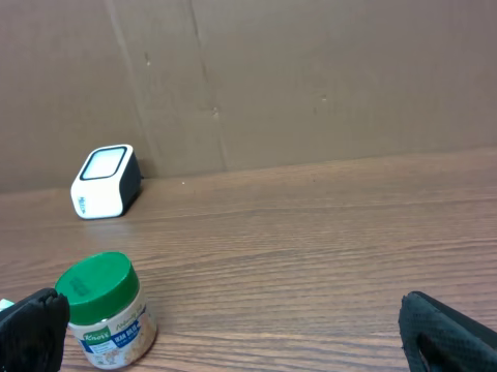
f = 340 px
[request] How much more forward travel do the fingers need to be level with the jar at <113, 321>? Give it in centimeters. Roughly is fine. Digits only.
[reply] 13
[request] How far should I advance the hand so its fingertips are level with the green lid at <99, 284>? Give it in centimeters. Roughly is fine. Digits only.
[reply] 15
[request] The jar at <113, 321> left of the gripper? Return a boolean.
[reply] true
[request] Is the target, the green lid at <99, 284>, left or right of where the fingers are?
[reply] left
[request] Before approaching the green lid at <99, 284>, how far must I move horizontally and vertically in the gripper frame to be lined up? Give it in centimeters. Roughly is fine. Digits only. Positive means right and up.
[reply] (-12, -12)
